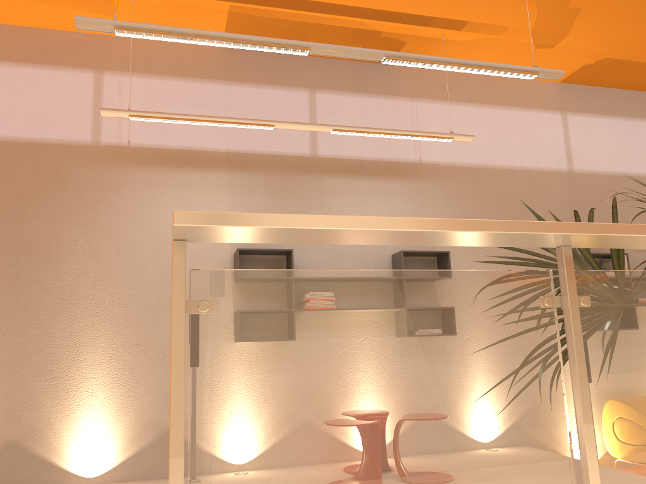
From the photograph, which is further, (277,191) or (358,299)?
(277,191)

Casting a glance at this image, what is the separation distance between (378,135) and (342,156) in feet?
1.97

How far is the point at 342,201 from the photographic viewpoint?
17.6 ft

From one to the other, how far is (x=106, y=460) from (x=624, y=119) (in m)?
6.42

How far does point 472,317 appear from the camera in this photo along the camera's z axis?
4.65 ft

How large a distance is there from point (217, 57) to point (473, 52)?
2539 millimetres

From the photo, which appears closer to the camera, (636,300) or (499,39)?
(636,300)

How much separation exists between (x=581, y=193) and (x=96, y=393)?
17.1 feet

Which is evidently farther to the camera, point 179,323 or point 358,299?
point 358,299

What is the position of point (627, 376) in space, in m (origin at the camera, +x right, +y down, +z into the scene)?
(0.82, 0.36, 1.50)

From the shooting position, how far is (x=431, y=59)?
3.68 m

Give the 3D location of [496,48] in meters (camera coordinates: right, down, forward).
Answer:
(1.72, -1.93, 5.55)

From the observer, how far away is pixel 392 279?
138 centimetres

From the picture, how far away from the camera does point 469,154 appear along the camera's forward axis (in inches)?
230

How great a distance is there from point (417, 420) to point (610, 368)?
0.57m

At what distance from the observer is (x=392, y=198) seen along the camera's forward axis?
5.52 m

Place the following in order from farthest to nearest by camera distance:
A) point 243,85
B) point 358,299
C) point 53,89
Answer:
point 243,85, point 53,89, point 358,299

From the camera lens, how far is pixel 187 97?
516 cm

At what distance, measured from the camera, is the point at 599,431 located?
4.75 ft

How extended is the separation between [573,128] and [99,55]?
4.99 m

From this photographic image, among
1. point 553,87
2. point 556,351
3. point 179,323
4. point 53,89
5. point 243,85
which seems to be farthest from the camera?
point 553,87

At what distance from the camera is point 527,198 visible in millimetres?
5929

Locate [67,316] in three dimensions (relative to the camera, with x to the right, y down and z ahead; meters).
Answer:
(-2.07, 0.60, 4.55)
